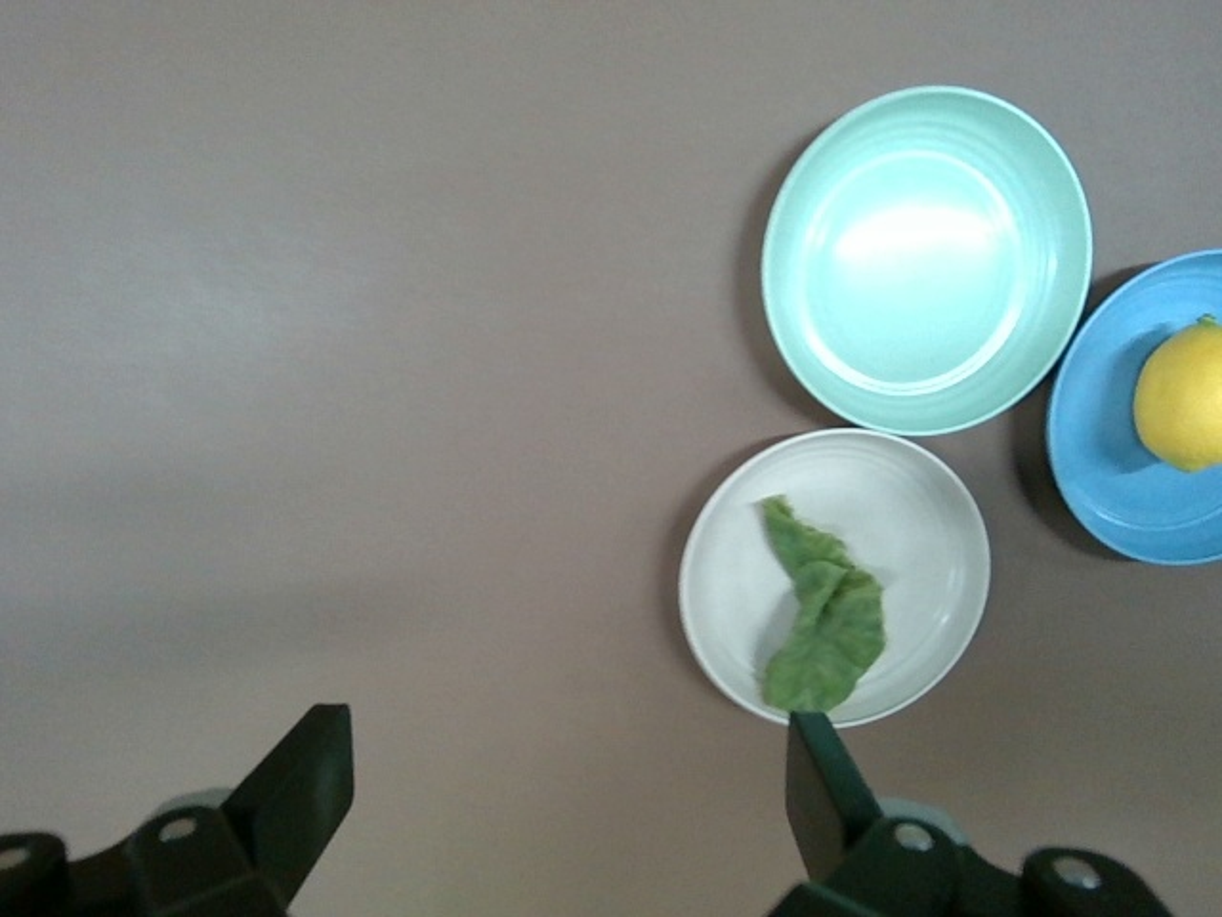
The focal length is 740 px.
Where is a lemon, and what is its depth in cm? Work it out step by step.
Location: (1179, 390)
Endpoints: (1177, 333), (1177, 467)
Apparent size = 467 − 333 = 134 px
True size ≈ 8.1 cm
Depth = focal length × true size ÷ apparent size = 740 × 8.1 ÷ 134 = 44.7 cm
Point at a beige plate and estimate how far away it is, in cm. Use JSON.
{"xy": [927, 516], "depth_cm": 47.7}
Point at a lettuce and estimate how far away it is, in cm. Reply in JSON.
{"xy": [821, 616], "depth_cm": 47.5}
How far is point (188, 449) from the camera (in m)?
0.447
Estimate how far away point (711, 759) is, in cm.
50.9
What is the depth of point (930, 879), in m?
0.096
